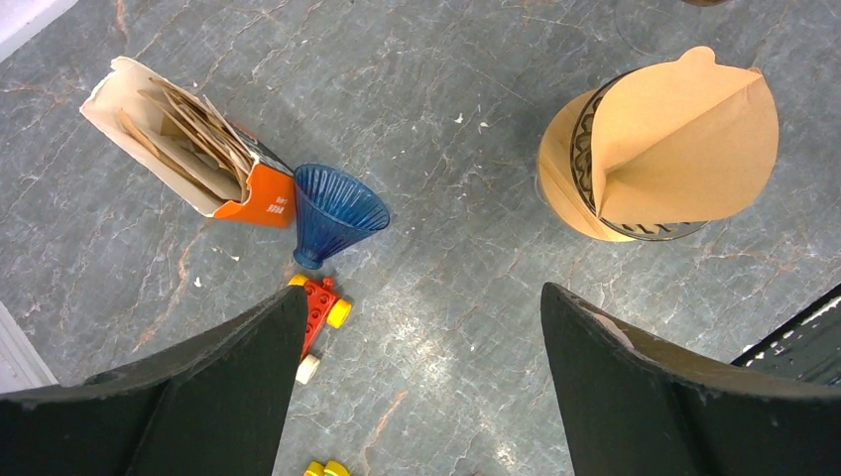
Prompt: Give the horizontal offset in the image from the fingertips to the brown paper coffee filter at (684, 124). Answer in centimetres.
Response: Right: 17.2 centimetres

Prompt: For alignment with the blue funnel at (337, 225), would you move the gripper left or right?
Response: Left

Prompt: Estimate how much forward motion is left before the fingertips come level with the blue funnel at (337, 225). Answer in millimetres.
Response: Around 156 millimetres

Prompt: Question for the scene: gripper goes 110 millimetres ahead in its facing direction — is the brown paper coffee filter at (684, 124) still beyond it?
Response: Yes

